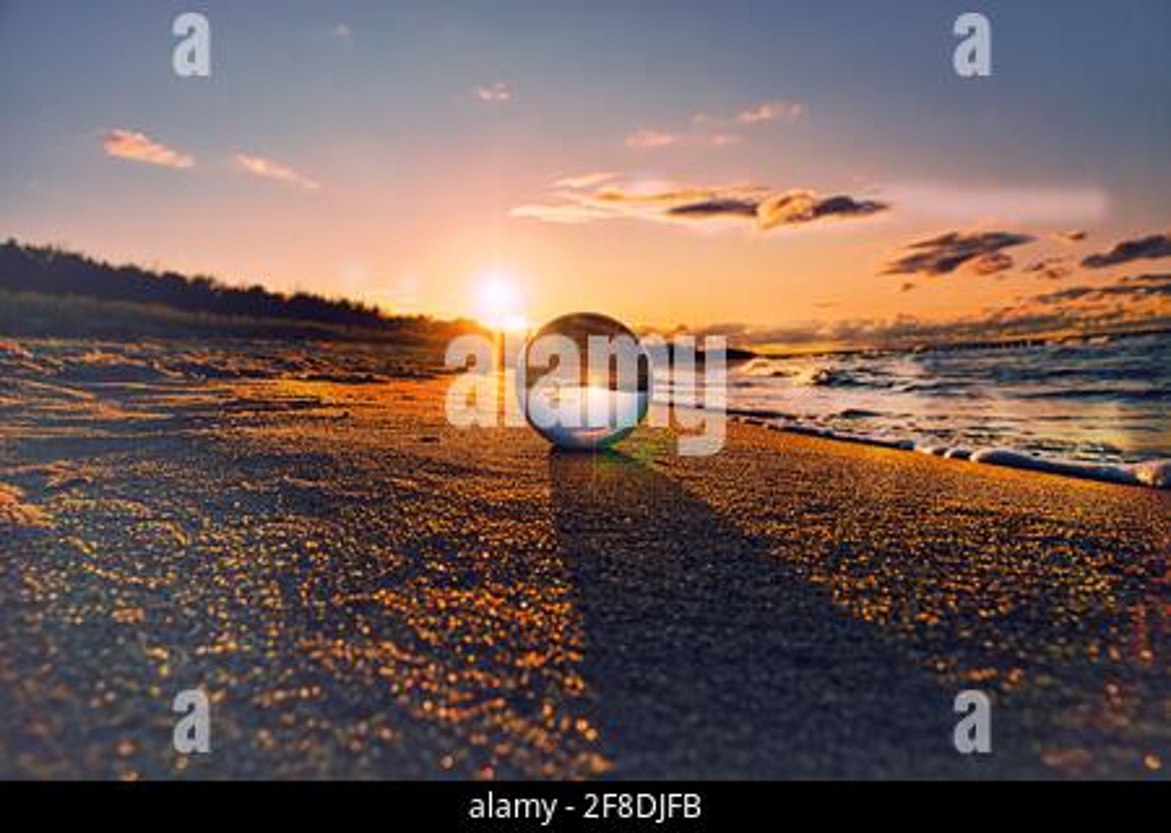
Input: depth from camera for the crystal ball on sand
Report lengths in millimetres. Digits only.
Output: 490
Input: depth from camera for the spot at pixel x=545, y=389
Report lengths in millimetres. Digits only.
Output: 472
